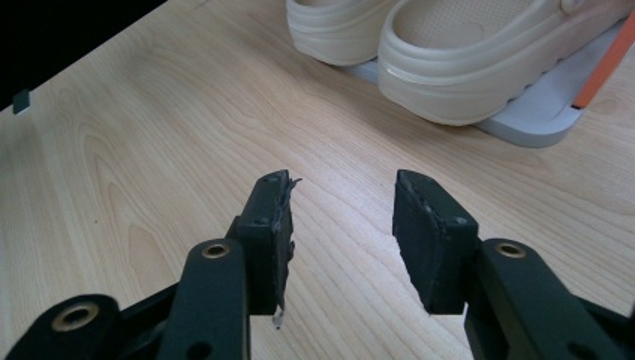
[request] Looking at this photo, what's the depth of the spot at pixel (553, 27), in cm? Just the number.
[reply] 18.1
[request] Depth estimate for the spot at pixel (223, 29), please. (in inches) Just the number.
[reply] 14.8
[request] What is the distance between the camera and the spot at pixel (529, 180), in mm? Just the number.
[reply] 190
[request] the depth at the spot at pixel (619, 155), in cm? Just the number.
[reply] 18.4
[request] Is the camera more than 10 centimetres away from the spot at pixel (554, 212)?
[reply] yes
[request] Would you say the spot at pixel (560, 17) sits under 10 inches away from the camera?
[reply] yes
